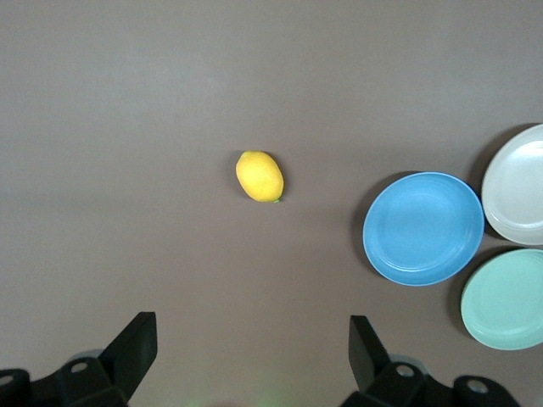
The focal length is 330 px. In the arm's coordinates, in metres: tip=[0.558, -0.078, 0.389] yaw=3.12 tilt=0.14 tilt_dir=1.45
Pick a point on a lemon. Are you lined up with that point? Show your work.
Lemon: pixel (259, 174)
Going straight down, the gripper lands at: (270, 196)
Gap right in the picture ~ -0.016 m
Gap up in the picture ~ 0.036 m
Picture right, in the arm's axes = (cos(yaw), sin(yaw)) = (cos(3.12), sin(3.12)) = (-1.000, 0.022)
Picture up, in the arm's axes = (-sin(yaw), cos(yaw)) = (-0.022, -1.000)
Move = gap right * picture right + gap up * picture up = -0.016 * (-1.000, 0.022) + 0.036 * (-0.022, -1.000) = (0.015, -0.036) m
Goal = tip + move = (0.558, -0.078) + (0.015, -0.036) = (0.573, -0.114) m
Distance to move = sqrt(0.015**2 + (-0.036)**2) = 0.039 m
Lined up (within 0.02 m)? 0.039 >= 0.02, so no
